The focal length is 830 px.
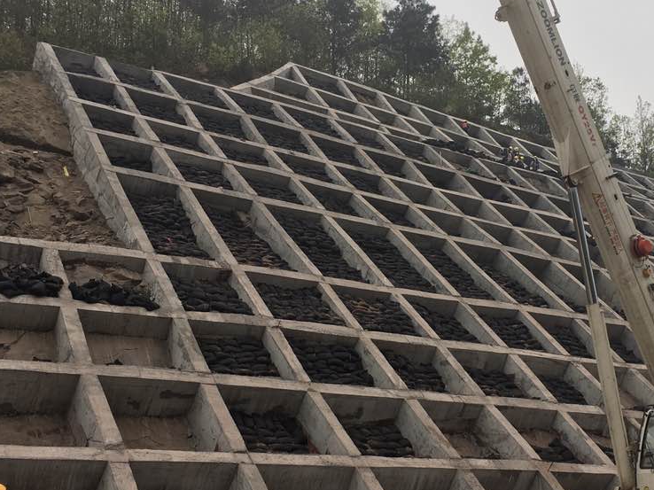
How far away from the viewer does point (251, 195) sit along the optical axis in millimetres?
21754

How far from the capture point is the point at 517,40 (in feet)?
46.0

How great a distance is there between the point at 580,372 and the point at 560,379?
0.56 meters

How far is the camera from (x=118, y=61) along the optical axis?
33.4m

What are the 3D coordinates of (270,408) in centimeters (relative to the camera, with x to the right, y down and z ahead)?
(-102, 299, 1517)

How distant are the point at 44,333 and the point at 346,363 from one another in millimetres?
5643

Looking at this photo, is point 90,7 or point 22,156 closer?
point 22,156

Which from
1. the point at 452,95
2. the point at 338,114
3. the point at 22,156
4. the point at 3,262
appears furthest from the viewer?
the point at 452,95

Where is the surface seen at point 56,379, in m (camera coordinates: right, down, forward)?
(-4.23, 2.13, 13.41)

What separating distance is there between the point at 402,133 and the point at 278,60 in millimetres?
12337

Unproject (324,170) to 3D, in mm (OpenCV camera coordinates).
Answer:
(-41, -2274, 26049)

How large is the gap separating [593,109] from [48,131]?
179ft

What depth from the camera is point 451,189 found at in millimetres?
30104

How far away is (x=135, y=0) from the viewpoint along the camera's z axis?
137 ft

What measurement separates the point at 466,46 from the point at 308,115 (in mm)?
34681

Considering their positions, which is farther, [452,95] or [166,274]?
[452,95]

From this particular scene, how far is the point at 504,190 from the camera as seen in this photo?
3153 centimetres

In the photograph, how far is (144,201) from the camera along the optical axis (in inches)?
802

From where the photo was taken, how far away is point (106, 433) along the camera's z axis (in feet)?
41.2

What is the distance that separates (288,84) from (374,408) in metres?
21.6

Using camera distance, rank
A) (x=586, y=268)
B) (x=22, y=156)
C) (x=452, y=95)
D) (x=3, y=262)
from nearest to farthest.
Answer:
1. (x=586, y=268)
2. (x=3, y=262)
3. (x=22, y=156)
4. (x=452, y=95)

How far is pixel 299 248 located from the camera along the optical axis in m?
20.1

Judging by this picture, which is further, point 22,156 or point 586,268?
point 22,156
